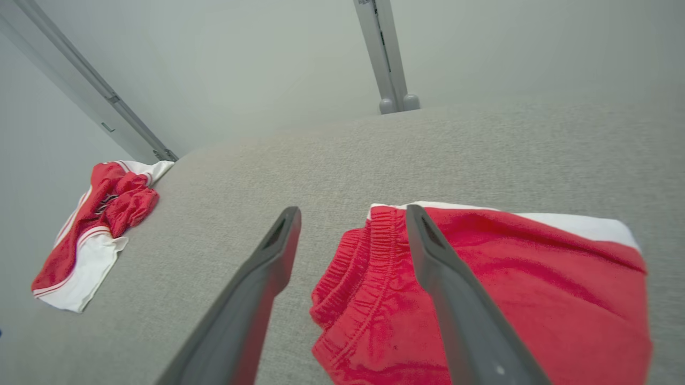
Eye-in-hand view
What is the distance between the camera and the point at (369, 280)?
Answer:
6.9 inches.
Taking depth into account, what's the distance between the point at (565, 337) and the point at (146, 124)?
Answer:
54.5 inches.
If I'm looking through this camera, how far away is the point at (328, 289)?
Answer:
7.3 inches.
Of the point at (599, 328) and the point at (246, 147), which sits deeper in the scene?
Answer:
The point at (246, 147).
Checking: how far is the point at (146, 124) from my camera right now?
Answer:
42.7 inches.
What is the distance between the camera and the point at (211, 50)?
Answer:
29.9 inches.
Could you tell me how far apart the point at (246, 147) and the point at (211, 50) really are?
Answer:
18.4 inches.
